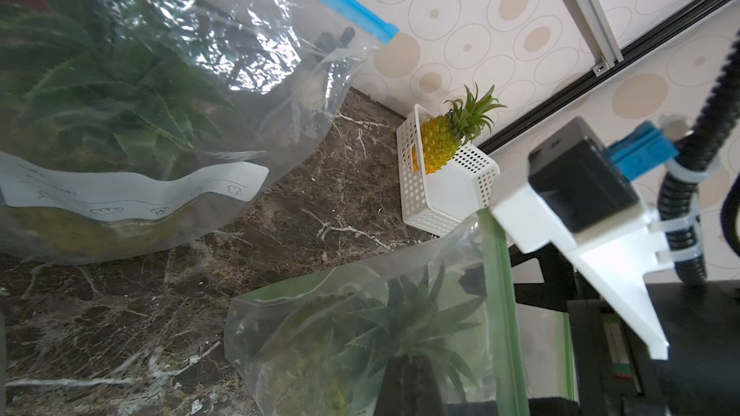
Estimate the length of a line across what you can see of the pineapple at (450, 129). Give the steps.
Actual span ≈ 16.7 cm
Edge pixels: (423, 151), (492, 96)
Span in the image = √((492 - 423)² + (151 - 96)²) = 88 px
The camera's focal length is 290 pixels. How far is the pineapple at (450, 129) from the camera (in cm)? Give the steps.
Distance = focal length · actual span / span in the image = 290 · 16.7 / 88 = 55.0 cm
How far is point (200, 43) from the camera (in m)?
0.139
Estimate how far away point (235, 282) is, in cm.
33.7
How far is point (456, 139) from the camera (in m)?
0.598
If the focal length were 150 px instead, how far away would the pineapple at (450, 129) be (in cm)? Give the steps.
Distance = focal length · actual span / span in the image = 150 · 16.7 / 88 = 28.5 cm
